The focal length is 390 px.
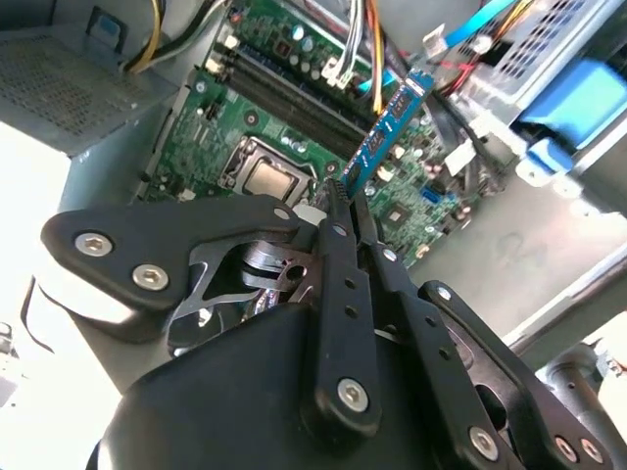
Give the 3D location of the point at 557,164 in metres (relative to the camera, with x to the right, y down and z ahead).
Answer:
(0.102, -0.028, 0.160)

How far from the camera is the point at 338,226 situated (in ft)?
0.422

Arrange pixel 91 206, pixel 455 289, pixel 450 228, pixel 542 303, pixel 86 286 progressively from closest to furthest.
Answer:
pixel 86 286 < pixel 542 303 < pixel 91 206 < pixel 455 289 < pixel 450 228

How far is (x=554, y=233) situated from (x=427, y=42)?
14.5 cm

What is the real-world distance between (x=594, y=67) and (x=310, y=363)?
160mm

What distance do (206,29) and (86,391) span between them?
0.901 feet

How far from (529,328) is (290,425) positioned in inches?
7.25

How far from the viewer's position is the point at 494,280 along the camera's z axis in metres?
0.274

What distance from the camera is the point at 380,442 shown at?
67 mm

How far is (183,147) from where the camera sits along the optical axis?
0.319m

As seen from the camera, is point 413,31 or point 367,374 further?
point 413,31

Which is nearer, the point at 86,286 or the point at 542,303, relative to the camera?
the point at 86,286

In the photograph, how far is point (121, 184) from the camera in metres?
0.290

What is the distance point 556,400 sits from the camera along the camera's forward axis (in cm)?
9.3

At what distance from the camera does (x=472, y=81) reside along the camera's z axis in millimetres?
222

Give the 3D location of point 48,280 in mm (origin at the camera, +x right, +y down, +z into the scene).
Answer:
(-48, 9, 70)

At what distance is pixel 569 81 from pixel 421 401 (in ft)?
0.485

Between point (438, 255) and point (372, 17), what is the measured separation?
208 millimetres

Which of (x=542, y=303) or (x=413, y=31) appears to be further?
(x=413, y=31)

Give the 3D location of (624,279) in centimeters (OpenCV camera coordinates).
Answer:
(14.7, 2.3, 18.1)

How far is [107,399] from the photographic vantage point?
0.217ft

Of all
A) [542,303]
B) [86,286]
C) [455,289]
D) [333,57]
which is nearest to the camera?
[86,286]

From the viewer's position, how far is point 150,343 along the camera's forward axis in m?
0.074
